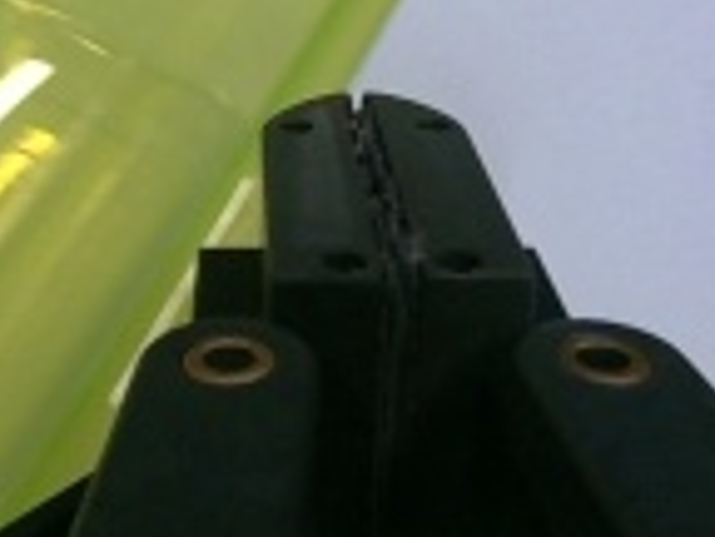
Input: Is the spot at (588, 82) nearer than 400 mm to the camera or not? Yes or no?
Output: Yes.
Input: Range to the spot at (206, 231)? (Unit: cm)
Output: Around 17.1 cm.
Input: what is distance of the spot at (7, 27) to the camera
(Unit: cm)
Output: Around 18.4 cm.
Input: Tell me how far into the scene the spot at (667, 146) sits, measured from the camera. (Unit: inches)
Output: Around 7.9 in.
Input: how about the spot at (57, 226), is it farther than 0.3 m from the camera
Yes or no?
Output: No.
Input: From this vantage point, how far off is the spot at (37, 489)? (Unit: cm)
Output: Around 14.5 cm.
